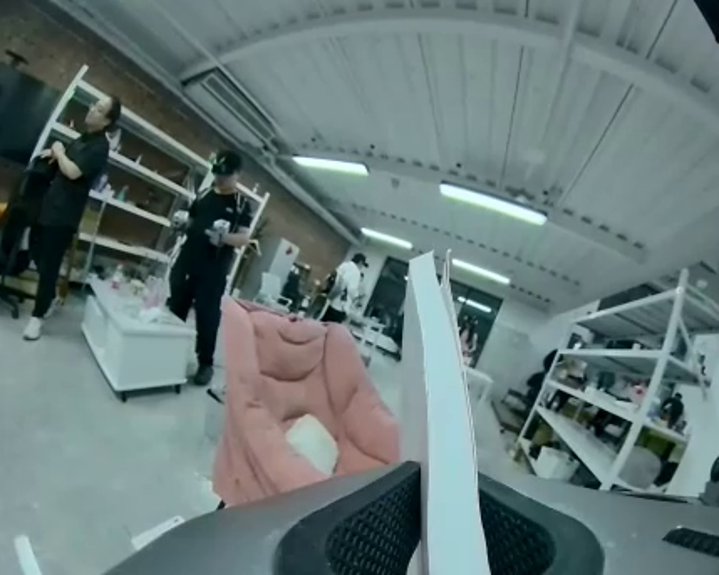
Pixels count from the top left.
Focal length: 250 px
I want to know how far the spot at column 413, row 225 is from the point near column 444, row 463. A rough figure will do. Estimated: 5.3 m.
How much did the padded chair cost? Can't tell from the photo.
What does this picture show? It shows a wide-angle view of a workshop-like room with a pink padded chair, white shelving, a few people standing in the background, and a thin white object between dark gripper fingers in the foreground.
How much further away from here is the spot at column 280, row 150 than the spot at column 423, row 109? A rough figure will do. It's 1.9 m deeper.
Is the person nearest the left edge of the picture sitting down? No, that person is standing.
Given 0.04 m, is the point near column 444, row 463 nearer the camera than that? No.
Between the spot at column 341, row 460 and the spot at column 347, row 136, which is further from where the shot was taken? The spot at column 347, row 136 is deeper.
